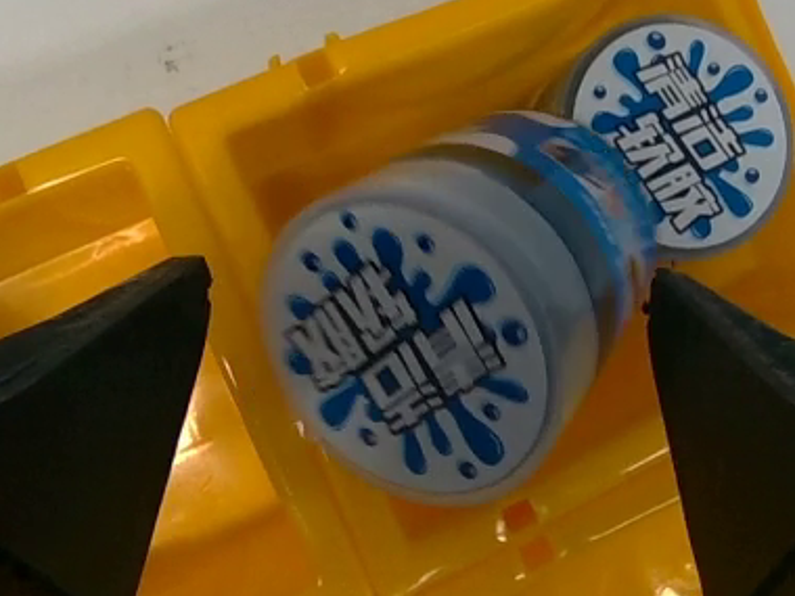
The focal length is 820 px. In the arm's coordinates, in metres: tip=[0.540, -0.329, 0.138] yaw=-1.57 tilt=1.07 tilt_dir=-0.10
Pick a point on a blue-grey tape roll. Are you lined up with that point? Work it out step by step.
Blue-grey tape roll: pixel (415, 335)
Going straight down, the gripper lands at: (422, 285)
Gap right in the picture: about -0.002 m
Gap up in the picture: about -0.009 m
Picture right, in the arm's axes = (cos(yaw), sin(yaw)) = (cos(-1.57), sin(-1.57)) = (0.001, -1.000)
Picture up, in the arm's axes = (-sin(yaw), cos(yaw)) = (1.000, 0.001)
Move = gap right * picture right + gap up * picture up = -0.002 * (0.001, -1.000) + (-0.009) * (1.000, 0.001) = (-0.009, 0.002) m
Goal = tip + move = (0.540, -0.329) + (-0.009, 0.002) = (0.531, -0.327) m
Length of the move = sqrt((-0.009)^2 + 0.002^2) = 0.009 m
Lined up (within 0.02 m)? 0.009 < 0.02, so yes
